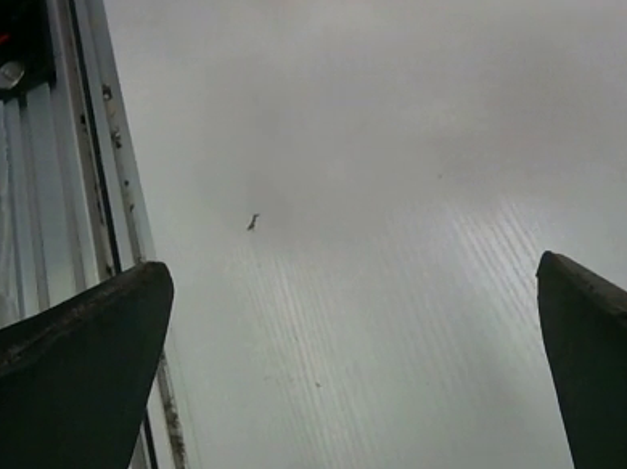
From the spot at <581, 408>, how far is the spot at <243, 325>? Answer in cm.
29.1 centimeters
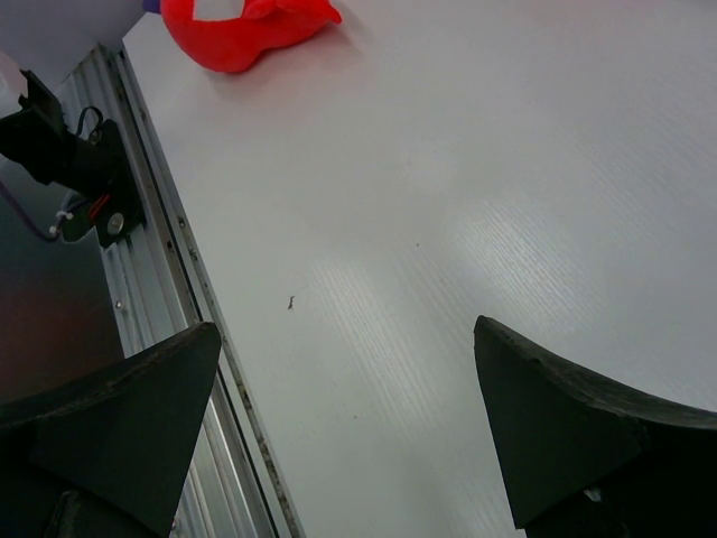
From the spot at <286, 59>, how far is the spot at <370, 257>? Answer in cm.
26.5 centimeters
